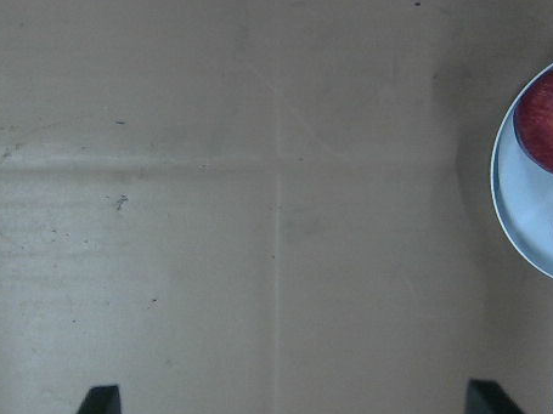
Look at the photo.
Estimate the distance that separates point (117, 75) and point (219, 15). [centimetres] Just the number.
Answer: 8.9
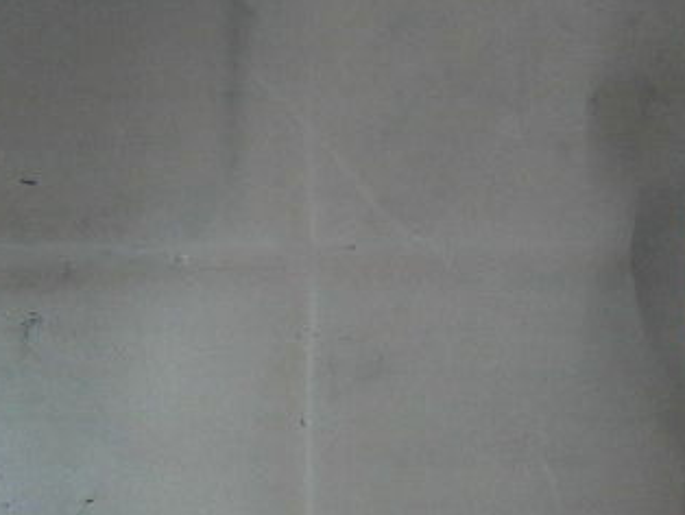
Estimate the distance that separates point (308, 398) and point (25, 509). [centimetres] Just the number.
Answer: 13.5
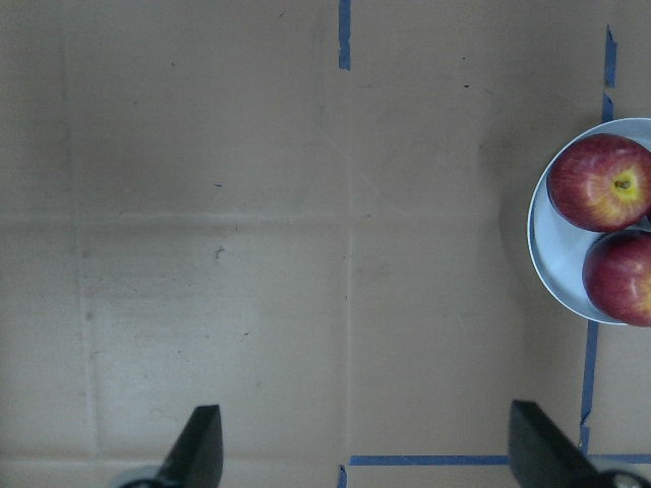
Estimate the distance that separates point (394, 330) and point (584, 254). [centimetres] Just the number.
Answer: 18.6
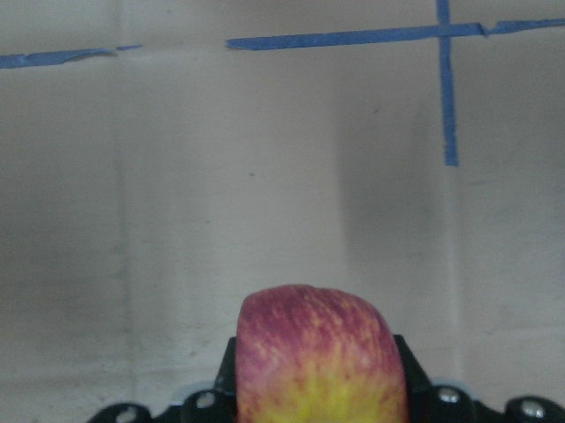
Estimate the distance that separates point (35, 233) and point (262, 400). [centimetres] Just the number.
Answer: 26.3
